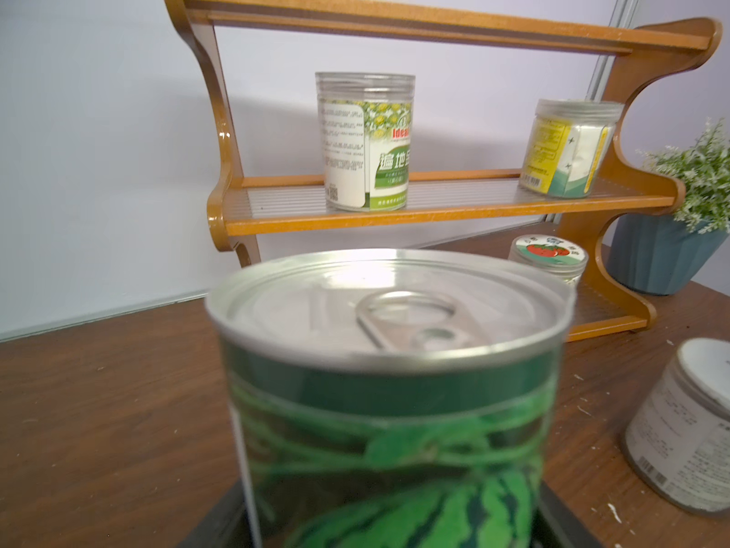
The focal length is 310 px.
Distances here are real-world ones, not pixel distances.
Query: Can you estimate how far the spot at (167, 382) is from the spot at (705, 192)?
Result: ~0.679 metres.
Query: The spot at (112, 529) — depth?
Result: ~0.222 metres.
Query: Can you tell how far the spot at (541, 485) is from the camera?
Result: ~0.061 metres.
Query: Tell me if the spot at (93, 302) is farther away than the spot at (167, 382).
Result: Yes.
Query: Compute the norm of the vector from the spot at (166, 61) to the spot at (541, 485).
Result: ~0.492 metres.
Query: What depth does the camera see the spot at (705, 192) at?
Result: ~0.373 metres.
